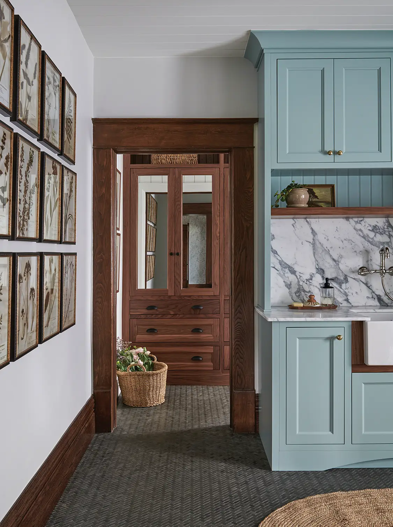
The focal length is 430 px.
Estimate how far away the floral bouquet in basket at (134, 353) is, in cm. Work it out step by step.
Opposite edges: (116, 358), (153, 358)
True size ≈ 31.6 cm
Size in the image = 153 − 116 = 37 px
Distance from the camera = focal length × true size ÷ size in the image = 430 × 31.6 ÷ 37 = 367.2 cm
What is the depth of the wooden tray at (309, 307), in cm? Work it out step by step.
Opposite edges: (288, 306), (337, 307)
True size ≈ 33.1 cm
Size in the image = √((337 − 288)² + (307 − 306)²) = 49 px
Distance from the camera = focal length × true size ÷ size in the image = 430 × 33.1 ÷ 49 = 290.5 cm
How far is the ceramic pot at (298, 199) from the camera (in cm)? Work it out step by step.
Opposite edges: (285, 198), (309, 198)
True size ≈ 15.3 cm
Size in the image = 309 − 285 = 24 px
Distance from the camera = focal length × true size ÷ size in the image = 430 × 15.3 ÷ 24 = 274.1 cm
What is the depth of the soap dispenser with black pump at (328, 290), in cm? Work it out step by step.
Opposite edges: (327, 277), (327, 306)
True size ≈ 19.4 cm
Size in the image = 306 − 277 = 29 px
Distance from the camera = focal length × true size ÷ size in the image = 430 × 19.4 ÷ 29 = 287.7 cm
